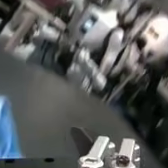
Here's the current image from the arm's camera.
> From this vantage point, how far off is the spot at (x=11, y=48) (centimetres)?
approximately 185.6 cm
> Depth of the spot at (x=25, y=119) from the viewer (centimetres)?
approximately 45.2 cm
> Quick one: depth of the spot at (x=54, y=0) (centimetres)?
approximately 181.1 cm
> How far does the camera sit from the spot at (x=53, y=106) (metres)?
approximately 0.583 m
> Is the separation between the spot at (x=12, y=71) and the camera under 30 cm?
nope
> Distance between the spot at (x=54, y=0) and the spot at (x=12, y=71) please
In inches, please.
approximately 53.3 in
